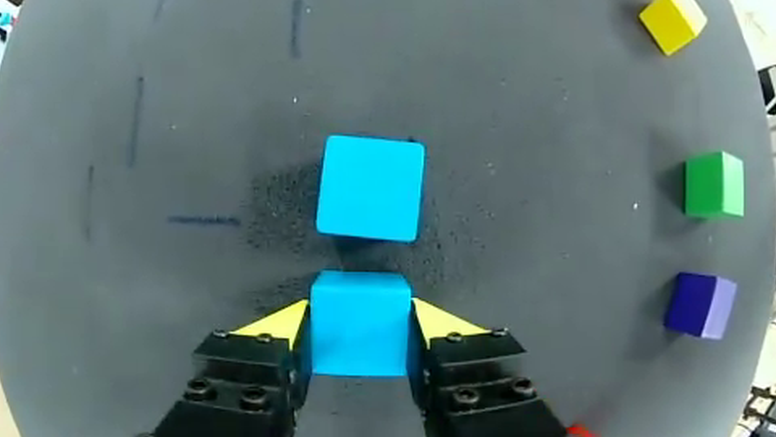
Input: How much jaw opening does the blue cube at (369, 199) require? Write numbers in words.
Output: three centimetres
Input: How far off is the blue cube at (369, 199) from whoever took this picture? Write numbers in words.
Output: ten centimetres
